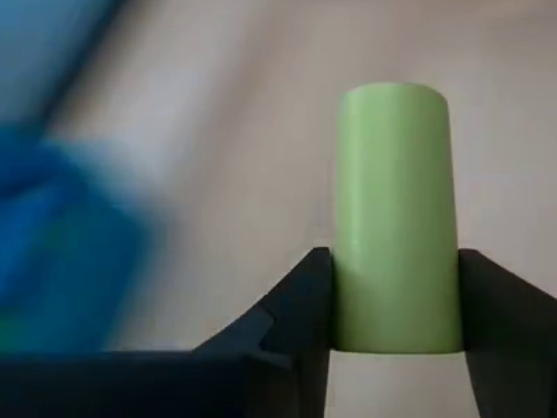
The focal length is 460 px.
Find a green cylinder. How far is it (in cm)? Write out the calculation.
Location: (396, 218)
Edge pixels: (397, 83), (397, 352)
Span in pixels = 352 - 83 = 269 px
Real span ≈ 6.0 cm
Distance = focal length × real span / span in pixels = 460 × 6.0 / 269 = 10.3 cm
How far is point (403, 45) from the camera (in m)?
0.289
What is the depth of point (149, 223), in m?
0.271
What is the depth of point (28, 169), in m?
0.251
